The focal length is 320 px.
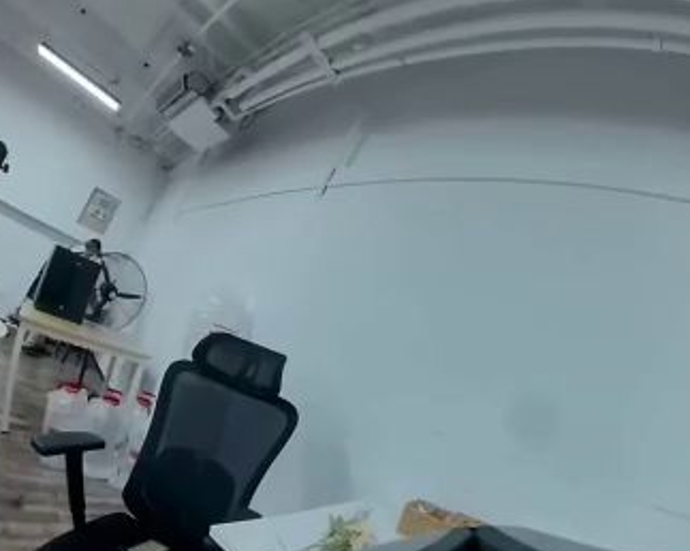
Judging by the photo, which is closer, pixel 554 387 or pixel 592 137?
pixel 554 387

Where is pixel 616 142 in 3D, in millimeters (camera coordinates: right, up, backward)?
(1055, 658, -1063)

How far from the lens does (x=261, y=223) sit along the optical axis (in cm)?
236.8

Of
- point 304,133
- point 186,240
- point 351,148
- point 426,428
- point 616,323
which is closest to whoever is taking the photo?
point 616,323

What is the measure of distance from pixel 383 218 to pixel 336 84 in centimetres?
108.0

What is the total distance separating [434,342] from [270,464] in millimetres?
699

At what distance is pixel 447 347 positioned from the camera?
1.06m

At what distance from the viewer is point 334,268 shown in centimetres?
164.9

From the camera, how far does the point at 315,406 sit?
4.305 ft

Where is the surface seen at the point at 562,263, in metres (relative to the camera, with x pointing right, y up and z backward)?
(0.718, 0.078, -0.945)

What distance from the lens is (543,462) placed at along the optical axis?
678mm

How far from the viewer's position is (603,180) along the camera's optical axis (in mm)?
1007

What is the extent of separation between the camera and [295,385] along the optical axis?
1.44m

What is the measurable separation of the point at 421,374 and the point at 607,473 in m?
0.69

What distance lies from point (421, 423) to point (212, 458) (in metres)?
0.71

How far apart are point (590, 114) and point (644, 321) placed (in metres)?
1.08

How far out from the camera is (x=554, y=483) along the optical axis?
628mm

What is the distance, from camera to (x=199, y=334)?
172.8 cm

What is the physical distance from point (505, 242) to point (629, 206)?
490mm

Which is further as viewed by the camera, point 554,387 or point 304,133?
point 304,133

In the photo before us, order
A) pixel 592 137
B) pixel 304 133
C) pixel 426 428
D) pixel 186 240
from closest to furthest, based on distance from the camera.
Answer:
pixel 426 428 → pixel 592 137 → pixel 304 133 → pixel 186 240

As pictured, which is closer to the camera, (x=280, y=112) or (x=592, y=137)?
(x=592, y=137)

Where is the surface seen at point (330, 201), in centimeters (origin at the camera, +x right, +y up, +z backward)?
(-9.1, 41.9, -196.8)
